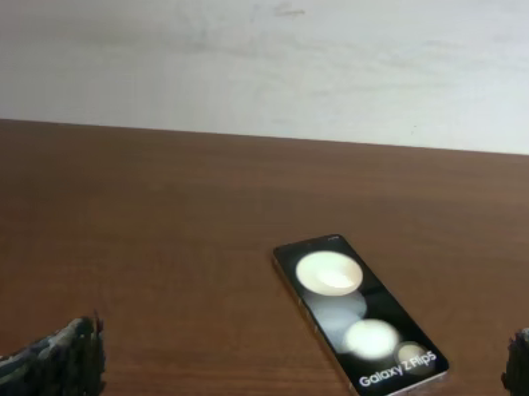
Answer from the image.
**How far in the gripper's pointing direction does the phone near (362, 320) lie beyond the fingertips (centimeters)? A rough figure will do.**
18

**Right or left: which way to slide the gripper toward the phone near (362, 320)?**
right

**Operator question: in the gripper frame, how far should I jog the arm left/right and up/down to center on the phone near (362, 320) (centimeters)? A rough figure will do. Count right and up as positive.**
[4, -16]

